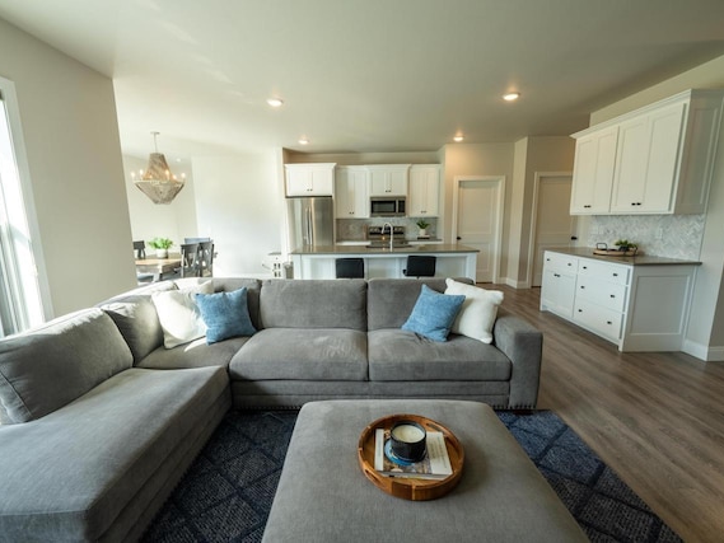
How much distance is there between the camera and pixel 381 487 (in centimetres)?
104

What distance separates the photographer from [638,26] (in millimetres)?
2214

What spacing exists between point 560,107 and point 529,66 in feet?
4.75

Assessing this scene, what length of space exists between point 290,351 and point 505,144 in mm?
5630

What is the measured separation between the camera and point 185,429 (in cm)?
147

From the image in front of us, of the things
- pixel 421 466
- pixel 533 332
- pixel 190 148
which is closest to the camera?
pixel 421 466

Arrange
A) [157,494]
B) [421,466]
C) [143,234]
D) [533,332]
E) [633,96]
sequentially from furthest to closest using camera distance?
[143,234]
[633,96]
[533,332]
[157,494]
[421,466]

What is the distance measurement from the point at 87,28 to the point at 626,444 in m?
4.42

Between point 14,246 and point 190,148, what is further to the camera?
point 190,148

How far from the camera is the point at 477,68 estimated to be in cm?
279

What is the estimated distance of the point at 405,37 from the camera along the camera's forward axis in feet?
7.52

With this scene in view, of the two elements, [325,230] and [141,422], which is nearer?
[141,422]

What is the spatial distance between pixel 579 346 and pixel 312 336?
278 cm

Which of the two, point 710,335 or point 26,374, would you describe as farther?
point 710,335

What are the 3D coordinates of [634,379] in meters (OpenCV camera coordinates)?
(2.23, 0.89, 2.61)

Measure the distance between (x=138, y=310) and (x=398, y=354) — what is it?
5.87ft

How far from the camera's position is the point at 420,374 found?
1988mm

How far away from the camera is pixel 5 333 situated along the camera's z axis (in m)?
2.12

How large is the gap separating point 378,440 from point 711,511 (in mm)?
1596

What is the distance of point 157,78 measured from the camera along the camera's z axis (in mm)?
2896

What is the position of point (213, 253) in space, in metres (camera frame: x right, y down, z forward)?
(-2.55, -0.30, 5.21)

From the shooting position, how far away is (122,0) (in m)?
1.83

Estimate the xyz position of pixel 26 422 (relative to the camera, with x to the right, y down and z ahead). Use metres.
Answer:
(-1.49, 0.67, 1.33)
